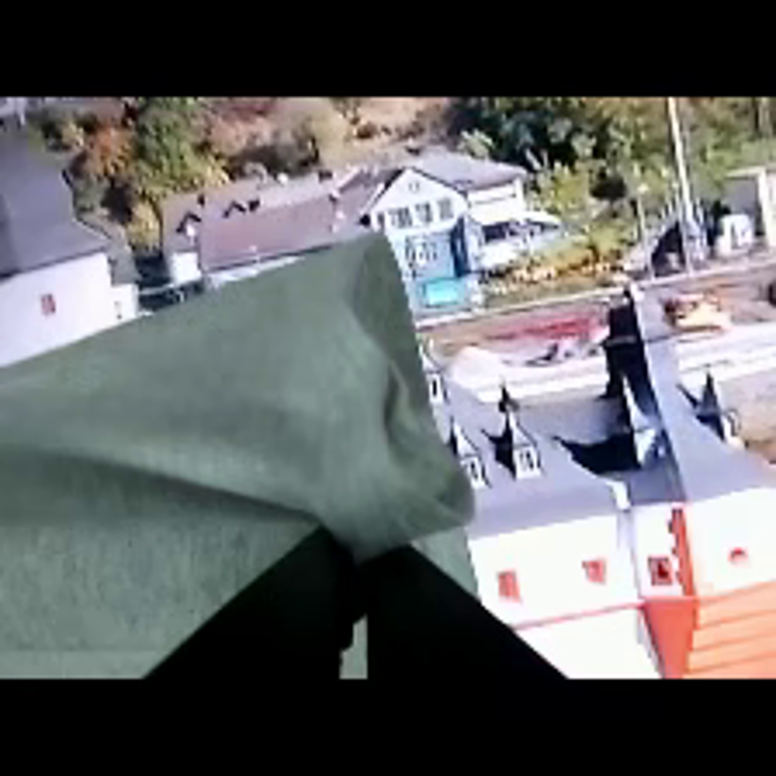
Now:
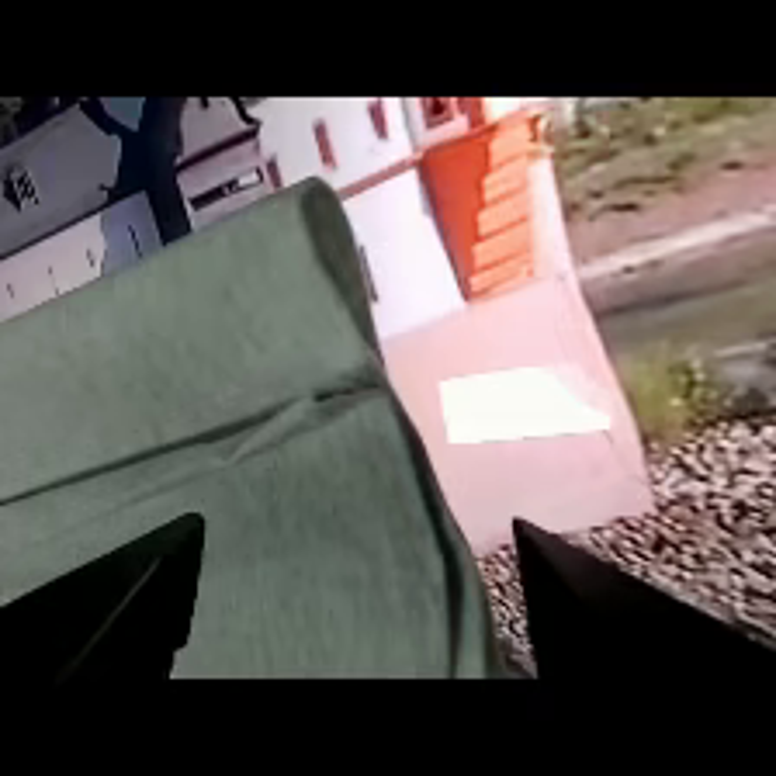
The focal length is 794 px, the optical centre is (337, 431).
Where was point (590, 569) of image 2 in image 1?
on the gripper
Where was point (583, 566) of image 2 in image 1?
on the gripper
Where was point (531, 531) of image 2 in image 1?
on the gripper
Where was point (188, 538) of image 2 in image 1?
on the gripper
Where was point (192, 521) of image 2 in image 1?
on the gripper
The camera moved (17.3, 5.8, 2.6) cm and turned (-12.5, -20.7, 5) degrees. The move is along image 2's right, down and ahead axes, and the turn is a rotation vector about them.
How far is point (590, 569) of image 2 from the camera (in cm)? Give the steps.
In image 1: it moves with the camera, so can't triangulate
Depth by eye ≈ 16.4 cm
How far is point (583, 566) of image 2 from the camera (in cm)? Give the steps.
In image 1: it moves with the camera, so can't triangulate
Depth by eye ≈ 16.6 cm
